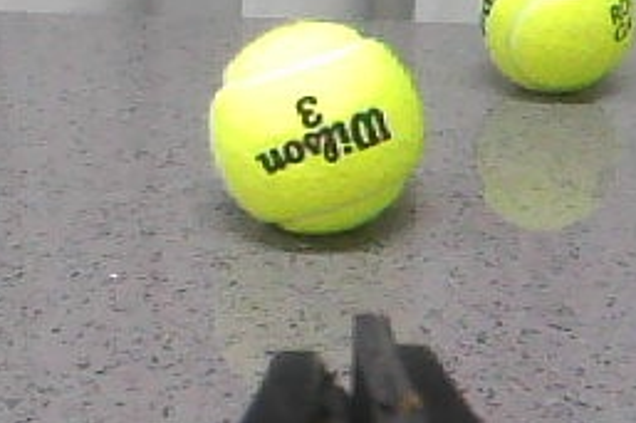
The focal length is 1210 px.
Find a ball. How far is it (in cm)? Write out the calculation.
Pixel: (313, 122)
Opposite edges: (209, 127), (421, 127)
Apparent size = 421 − 209 = 212 px
Actual size ≈ 6.7 cm
Distance from the camera = focal length × actual size ÷ apparent size = 1210 × 6.7 ÷ 212 = 38.2 cm
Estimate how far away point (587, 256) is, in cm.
38.2
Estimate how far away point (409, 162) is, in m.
0.383
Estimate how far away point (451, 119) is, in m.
0.506
